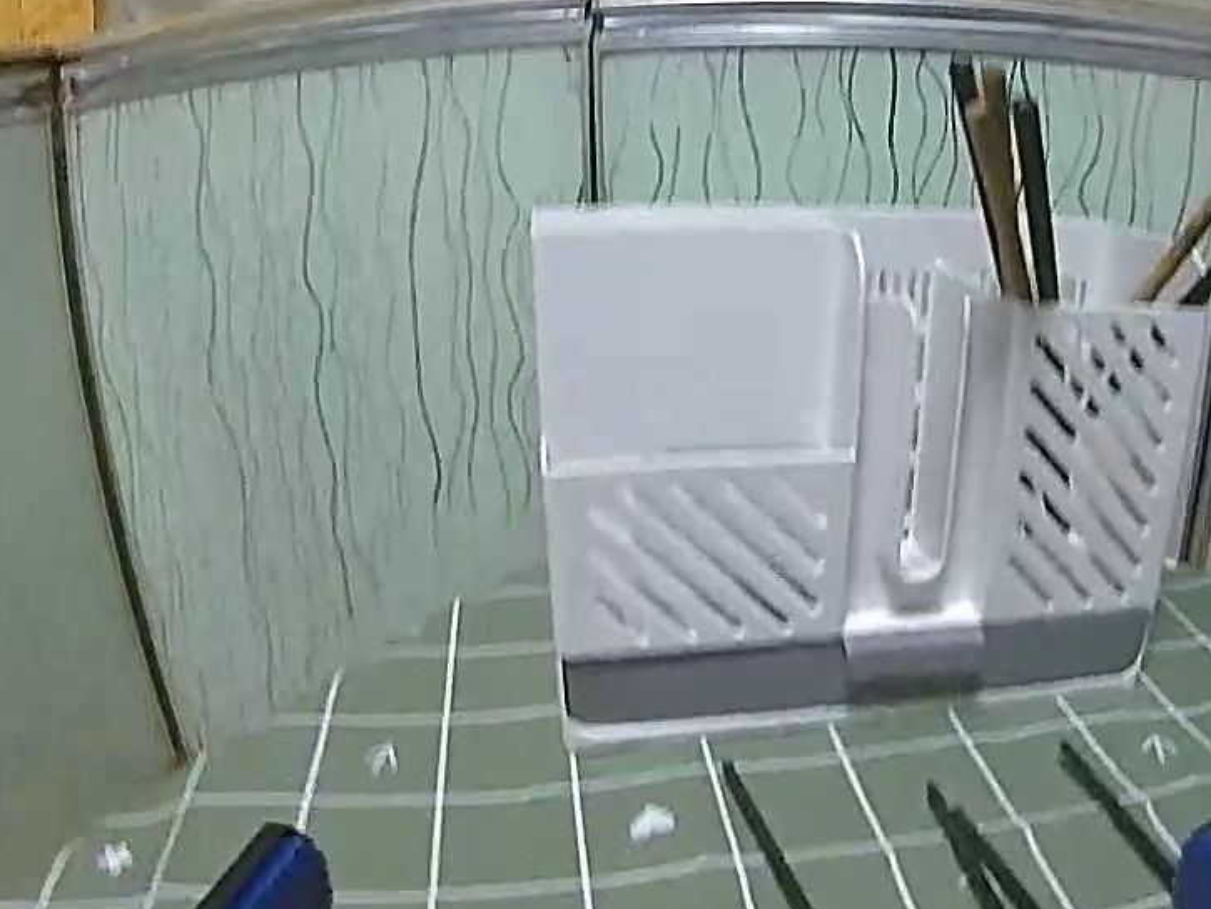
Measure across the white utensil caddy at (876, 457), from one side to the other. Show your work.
Actual size ≈ 18.7 cm
Edges: (868, 210), (884, 695)
Size in the image = √((884 - 868)² + (695 - 210)²) = 485 px
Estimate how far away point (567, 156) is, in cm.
65.5
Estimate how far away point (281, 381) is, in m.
0.731
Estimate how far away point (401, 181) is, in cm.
66.3
